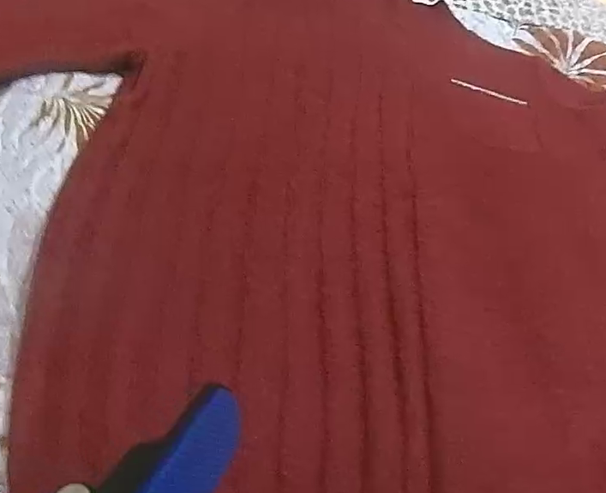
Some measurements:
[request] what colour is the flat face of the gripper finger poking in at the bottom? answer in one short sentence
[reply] it's blue.
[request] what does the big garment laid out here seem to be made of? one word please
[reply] fabric
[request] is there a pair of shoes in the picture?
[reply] no, no shoes here
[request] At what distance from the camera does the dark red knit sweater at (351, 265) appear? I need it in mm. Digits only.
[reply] 326
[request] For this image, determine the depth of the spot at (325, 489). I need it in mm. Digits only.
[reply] 249
